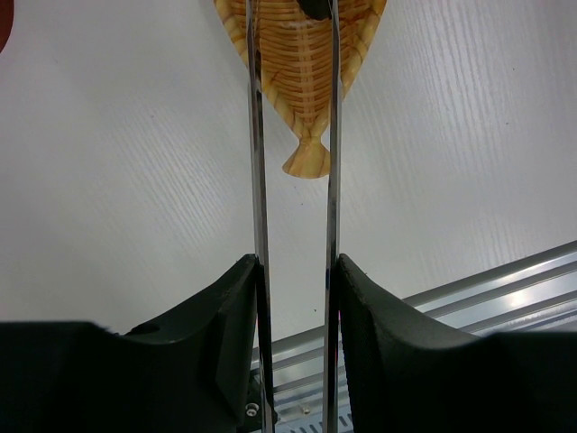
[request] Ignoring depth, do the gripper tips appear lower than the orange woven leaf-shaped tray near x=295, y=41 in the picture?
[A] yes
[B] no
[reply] A
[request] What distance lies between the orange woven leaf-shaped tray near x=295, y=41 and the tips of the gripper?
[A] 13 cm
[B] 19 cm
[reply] A
